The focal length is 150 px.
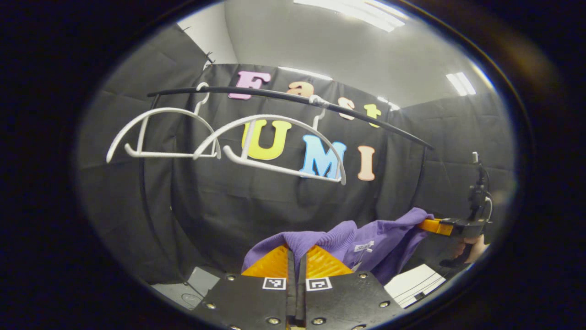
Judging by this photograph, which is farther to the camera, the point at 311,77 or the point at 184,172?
the point at 311,77

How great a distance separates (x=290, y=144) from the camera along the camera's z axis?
96.4 centimetres

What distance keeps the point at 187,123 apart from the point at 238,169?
0.553 metres

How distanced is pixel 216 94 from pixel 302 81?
703 mm

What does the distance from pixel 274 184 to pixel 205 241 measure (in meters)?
0.732

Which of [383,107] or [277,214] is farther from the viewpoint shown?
[383,107]

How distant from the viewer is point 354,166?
1049mm

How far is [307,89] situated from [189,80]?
39.45 inches

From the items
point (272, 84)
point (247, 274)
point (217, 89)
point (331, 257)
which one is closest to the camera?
point (247, 274)

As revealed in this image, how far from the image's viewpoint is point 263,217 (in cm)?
87.7

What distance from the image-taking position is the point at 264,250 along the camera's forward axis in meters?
0.126

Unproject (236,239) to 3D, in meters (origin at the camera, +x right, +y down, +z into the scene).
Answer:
(-0.388, 0.560, 0.834)

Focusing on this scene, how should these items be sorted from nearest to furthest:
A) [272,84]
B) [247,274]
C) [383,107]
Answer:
[247,274] → [272,84] → [383,107]

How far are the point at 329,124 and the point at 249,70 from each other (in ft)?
2.802

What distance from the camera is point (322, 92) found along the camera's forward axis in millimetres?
1060

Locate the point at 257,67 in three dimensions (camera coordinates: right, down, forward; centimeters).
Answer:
(-30.3, -97.4, 95.5)

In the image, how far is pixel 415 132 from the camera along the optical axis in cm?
83.4

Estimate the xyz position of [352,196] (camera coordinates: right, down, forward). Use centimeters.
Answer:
(45.2, 25.1, 102.5)

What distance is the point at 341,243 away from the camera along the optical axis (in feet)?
0.458

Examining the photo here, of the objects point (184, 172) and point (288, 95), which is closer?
point (288, 95)

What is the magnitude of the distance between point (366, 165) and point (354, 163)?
0.382ft

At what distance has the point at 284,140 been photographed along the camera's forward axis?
96.2 centimetres

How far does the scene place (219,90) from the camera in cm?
25.5
